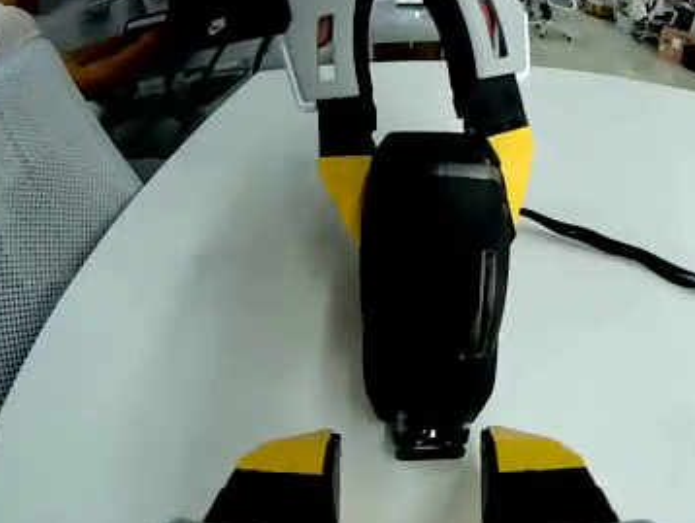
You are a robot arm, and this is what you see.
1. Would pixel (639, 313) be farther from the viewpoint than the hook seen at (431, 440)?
Yes
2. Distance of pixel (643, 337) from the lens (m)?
0.152 m
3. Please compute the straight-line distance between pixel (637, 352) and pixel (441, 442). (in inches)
4.0 in
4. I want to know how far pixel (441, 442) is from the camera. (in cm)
12.9 cm
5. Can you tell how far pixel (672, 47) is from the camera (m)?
2.797 m
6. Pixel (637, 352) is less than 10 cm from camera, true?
No
